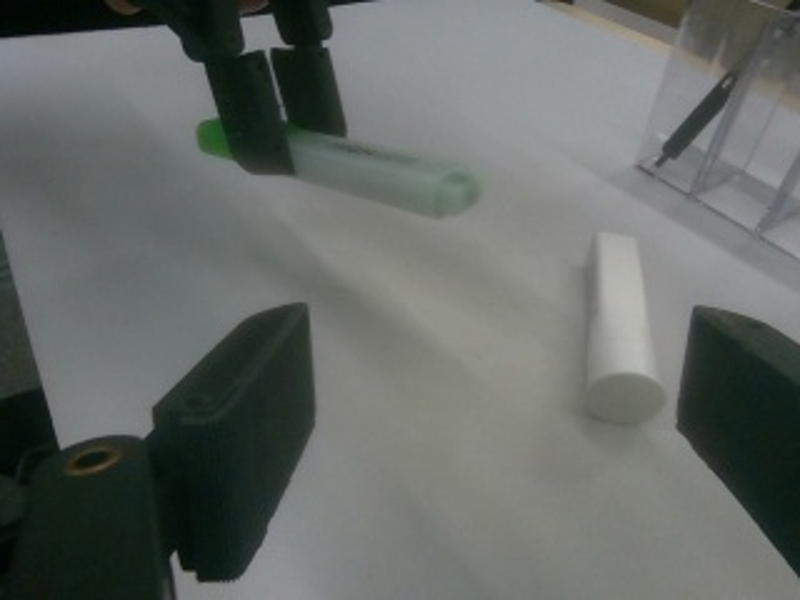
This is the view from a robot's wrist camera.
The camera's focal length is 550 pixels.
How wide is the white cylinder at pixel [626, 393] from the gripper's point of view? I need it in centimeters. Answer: approx. 2.1 cm
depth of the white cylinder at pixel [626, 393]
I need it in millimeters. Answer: approx. 185 mm
